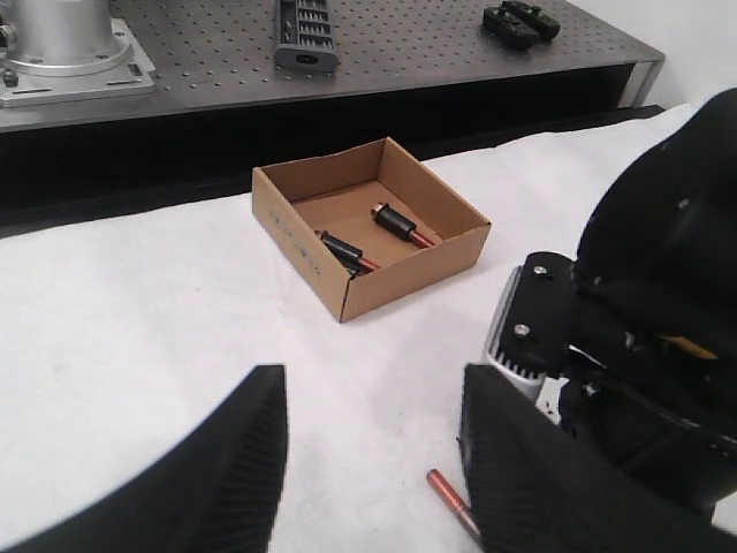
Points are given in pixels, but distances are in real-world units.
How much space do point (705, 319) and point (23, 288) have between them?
0.42 metres

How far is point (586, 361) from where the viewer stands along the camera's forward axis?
0.21 metres

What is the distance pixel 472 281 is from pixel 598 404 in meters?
0.28

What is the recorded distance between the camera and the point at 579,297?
0.705ft

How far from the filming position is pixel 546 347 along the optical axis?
0.20m

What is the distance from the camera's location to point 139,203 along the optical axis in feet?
1.65

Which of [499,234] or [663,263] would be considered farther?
[499,234]

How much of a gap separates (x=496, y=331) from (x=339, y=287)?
0.22m

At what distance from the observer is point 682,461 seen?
18.7 centimetres

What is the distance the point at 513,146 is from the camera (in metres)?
0.68

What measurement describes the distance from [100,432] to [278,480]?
0.918ft

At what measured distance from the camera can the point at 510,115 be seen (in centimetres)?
75.8

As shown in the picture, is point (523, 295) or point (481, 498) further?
point (523, 295)

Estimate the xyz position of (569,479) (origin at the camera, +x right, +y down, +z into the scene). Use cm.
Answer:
(2.6, 3.0, 7.5)

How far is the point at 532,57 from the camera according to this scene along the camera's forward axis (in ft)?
2.53

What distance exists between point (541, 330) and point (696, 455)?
61mm

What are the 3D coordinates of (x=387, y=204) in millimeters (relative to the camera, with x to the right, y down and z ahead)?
(17, -44, 523)

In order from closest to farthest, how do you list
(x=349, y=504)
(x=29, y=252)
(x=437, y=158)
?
(x=349, y=504)
(x=29, y=252)
(x=437, y=158)

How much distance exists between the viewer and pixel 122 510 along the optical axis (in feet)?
0.22

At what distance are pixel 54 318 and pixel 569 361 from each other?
34.4cm

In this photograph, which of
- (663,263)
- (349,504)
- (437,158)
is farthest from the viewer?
(437,158)

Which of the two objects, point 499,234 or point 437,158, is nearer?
point 499,234

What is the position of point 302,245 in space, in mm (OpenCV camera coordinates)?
(-53, -5, 447)
